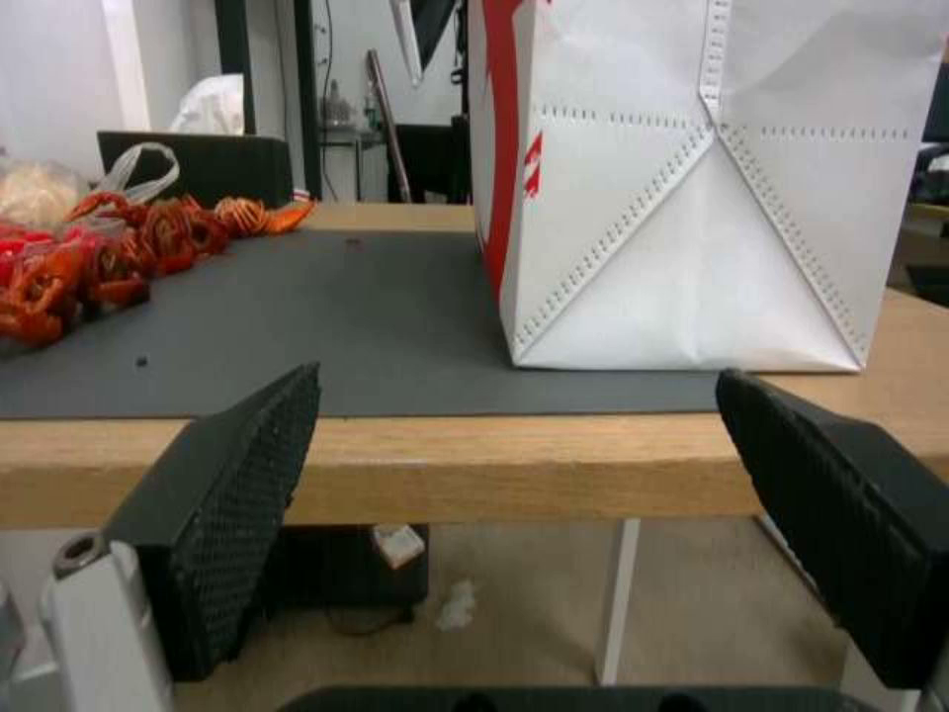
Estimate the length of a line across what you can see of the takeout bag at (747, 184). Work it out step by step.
True span ≈ 19.4 cm
Edge pixels: (517, 182), (908, 186)
Apparent span = √((908 - 517)² + (186 - 182)²) = 391 px
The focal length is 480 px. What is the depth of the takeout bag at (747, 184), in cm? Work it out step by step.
Distance = focal length × true span / apparent span = 480 × 19.4 / 391 = 23.8 cm
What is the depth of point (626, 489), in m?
0.190
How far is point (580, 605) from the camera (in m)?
1.264
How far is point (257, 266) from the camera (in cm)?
42.7
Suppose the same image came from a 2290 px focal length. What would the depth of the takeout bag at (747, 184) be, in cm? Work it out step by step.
Distance = focal length × true span / apparent span = 2290 × 19.4 / 391 = 113.6 cm
